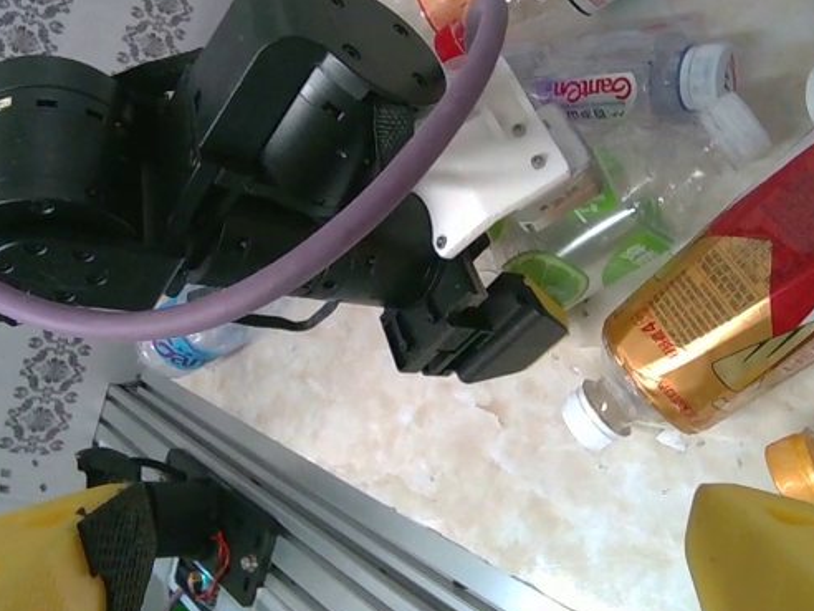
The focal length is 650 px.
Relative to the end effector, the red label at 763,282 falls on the right.
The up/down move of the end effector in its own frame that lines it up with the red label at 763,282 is 1.5 in down.
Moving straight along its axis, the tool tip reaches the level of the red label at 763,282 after 5.9 in.
